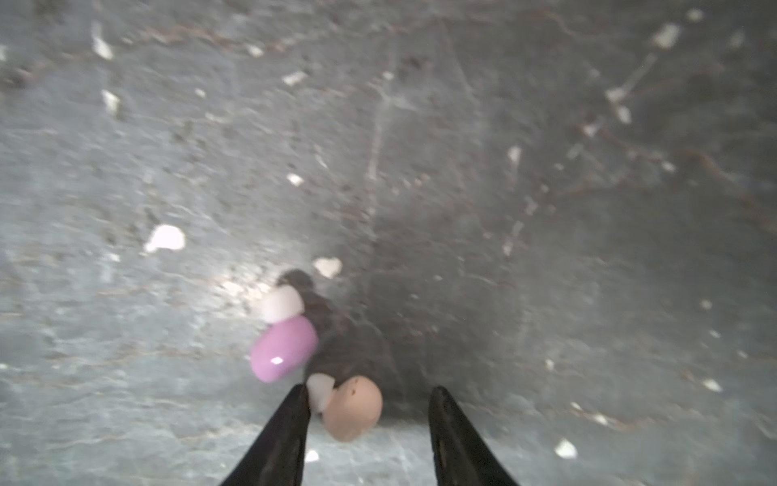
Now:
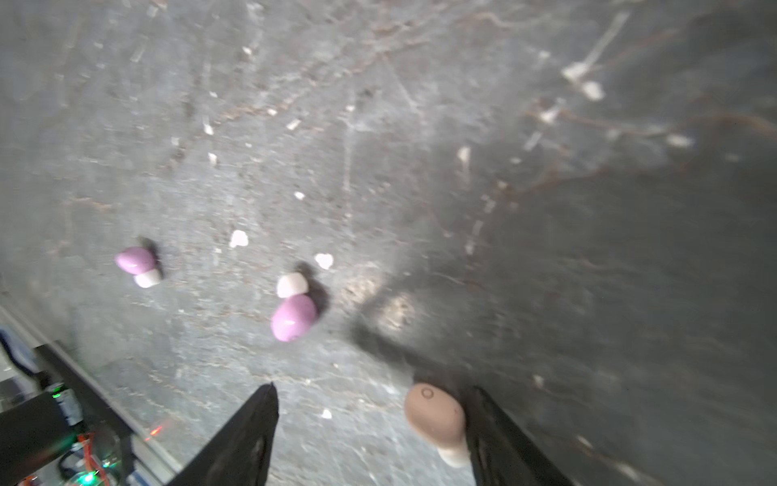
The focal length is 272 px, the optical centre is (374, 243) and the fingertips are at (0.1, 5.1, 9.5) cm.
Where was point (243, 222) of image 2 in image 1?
[177, 213]
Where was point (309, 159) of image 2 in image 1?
[317, 132]
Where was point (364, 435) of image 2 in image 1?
[363, 464]
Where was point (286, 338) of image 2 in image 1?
[271, 376]
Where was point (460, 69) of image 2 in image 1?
[522, 64]
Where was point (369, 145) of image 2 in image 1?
[409, 127]
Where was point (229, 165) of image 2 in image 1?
[152, 118]
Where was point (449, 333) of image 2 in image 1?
[477, 335]
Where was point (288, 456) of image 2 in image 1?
out of view
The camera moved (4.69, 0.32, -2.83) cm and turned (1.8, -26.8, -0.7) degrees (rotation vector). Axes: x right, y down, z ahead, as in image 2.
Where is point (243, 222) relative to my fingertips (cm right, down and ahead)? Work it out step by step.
Same point in image 1: (177, 213)
Lens distortion: small
Corrected for the turn = (177, 213) rotated by (-1.8, 26.8, 0.7) degrees = (331, 225)
Shift in x = 331 - 243 = 88 px
Pixels from centre = 331 - 374 = -43 px
Depth = (focal length × move right - pixels from centre × move ahead) / shift = (272 × 4.69 - (-43) × (-2.83)) / 88 = (1275.68 - 121.69) / 88 = 1153.99 / 88 = 13.1 cm
Right of the camera = (x - centre x) × depth / focal length = (243 - 374) × 13.1 / 272 = -6.3 cm
Down from the camera = (y - centre y) × depth / focal length = (222 - 243) × 13.1 / 272 = -1.0 cm
From the fingertips = (right, down, depth) - fingertips = (-6.3, -1.0, 13.1) - (0.1, 5.1, 9.5) = (-6.4, -6.1, 3.6) cm
Between the fingers? no
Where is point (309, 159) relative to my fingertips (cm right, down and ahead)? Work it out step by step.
Same point in image 1: (317, 132)
Lens distortion: small
Corrected for the turn = (317, 132) rotated by (-1.8, 26.8, 0.7) degrees = (448, 141)
Shift in x = 448 - 309 = 139 px
Pixels from centre = 448 - 374 = 74 px
Depth = (focal length × move right - pixels from centre × move ahead) / shift = (272 × 4.69 - 74 × (-2.83)) / 139 = (1275.68 - (-209.42)) / 139 = 1485.1 / 139 = 10.7 cm
Right of the camera ≈ -2.5 cm
Down from the camera ≈ -3.1 cm
From the fingertips = (right, down, depth) - fingertips = (-2.5, -3.1, 10.7) - (0.1, 5.1, 9.5) = (-2.6, -8.2, 1.2) cm
Between the fingers? no
